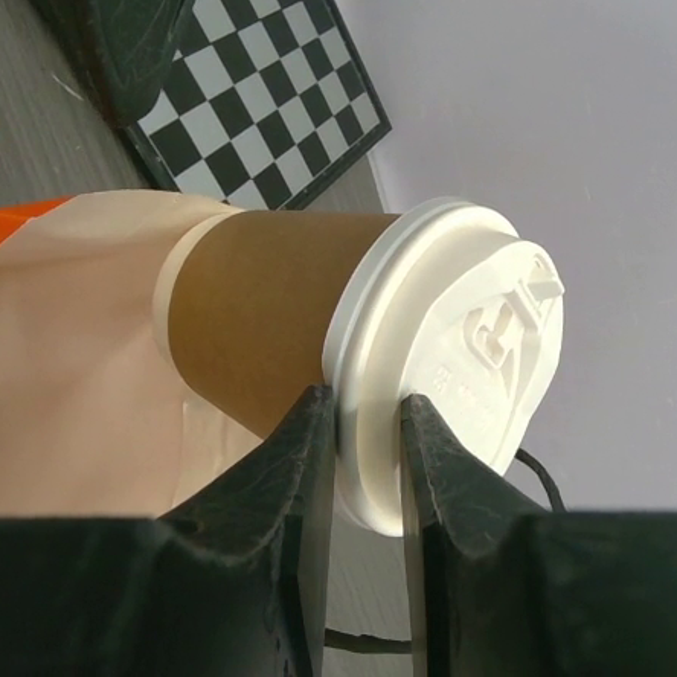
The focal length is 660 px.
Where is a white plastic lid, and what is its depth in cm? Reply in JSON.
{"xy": [444, 330], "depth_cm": 14.7}
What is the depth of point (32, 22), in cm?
44.3
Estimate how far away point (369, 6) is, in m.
0.701
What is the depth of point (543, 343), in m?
0.172
